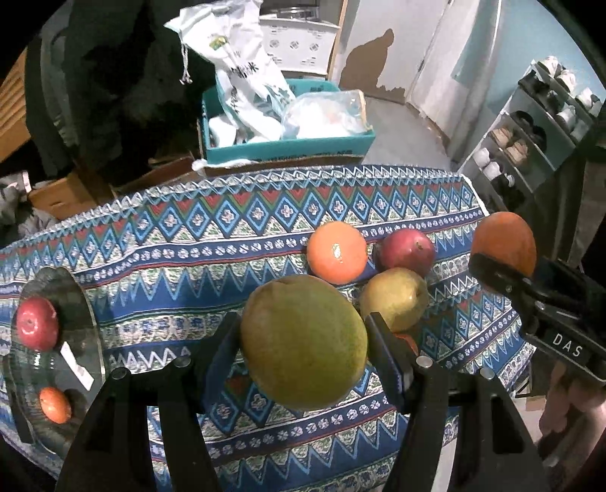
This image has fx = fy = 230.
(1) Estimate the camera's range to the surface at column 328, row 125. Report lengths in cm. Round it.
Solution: 43
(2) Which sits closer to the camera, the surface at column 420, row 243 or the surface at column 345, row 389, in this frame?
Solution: surface at column 345, row 389
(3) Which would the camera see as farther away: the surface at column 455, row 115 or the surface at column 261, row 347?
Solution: surface at column 455, row 115
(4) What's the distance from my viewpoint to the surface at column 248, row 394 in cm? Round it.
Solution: 18
